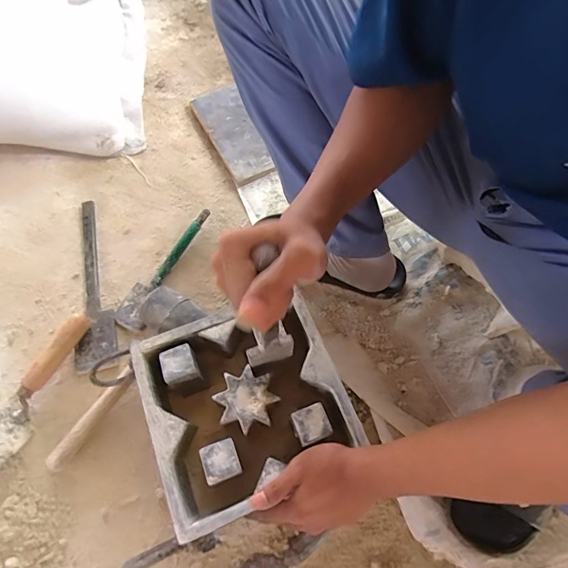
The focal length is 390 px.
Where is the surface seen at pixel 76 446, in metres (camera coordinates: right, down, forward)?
(-0.289, 0.226, 0.538)

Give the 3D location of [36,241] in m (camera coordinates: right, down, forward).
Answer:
(-0.446, -0.076, 0.695)

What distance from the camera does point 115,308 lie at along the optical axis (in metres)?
0.636

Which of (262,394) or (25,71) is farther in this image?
(25,71)

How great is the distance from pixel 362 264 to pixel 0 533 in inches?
24.03

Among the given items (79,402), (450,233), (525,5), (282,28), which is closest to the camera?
(525,5)

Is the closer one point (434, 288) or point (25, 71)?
point (434, 288)

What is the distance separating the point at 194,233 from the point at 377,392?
0.404 m

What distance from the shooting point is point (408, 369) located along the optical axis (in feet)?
1.981

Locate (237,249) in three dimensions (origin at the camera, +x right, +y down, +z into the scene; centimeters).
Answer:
(-3.3, -2.5, 27.2)

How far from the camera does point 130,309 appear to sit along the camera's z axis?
62.4 cm

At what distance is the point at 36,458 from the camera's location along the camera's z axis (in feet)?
1.804

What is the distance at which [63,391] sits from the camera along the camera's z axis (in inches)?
22.93

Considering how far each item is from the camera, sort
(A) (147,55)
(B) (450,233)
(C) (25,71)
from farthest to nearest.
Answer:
1. (A) (147,55)
2. (C) (25,71)
3. (B) (450,233)

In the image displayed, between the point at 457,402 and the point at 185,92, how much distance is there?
0.821 metres

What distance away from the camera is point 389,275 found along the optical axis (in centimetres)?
62.6

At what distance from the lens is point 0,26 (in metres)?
0.750

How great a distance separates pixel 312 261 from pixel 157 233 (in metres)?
0.503

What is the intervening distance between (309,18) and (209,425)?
0.516 m

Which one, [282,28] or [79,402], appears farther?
[79,402]

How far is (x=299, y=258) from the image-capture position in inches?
10.61

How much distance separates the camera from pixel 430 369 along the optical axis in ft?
1.997

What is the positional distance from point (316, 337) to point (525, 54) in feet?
1.133
